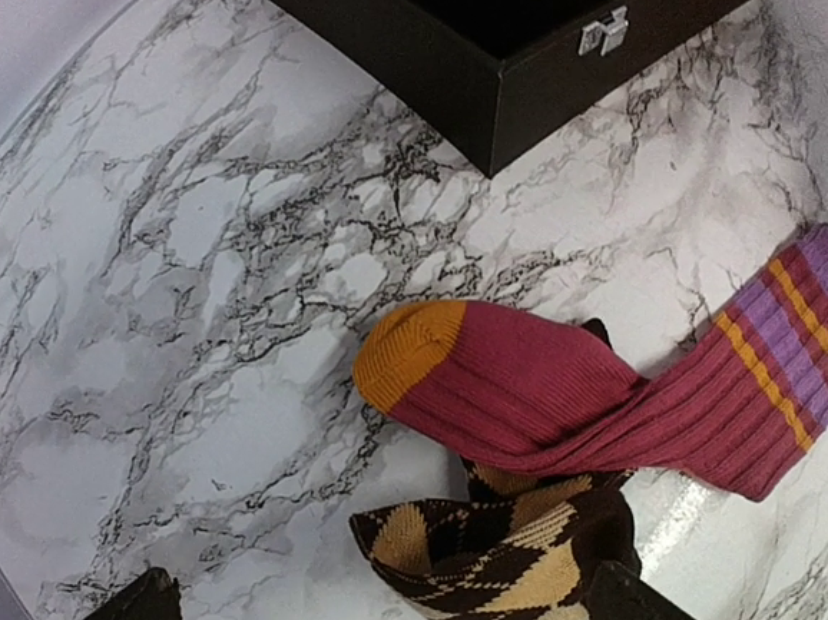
- Reading the photo row by row from the bottom, which of the argyle sock at (499, 562) or the magenta-red sock at (527, 390) would you reach first?
- The argyle sock.
- If the gripper moved sideways into the magenta-red sock at (527, 390), which side of the gripper, right or left, would lead into the contact, as the camera sees it?
- Right.
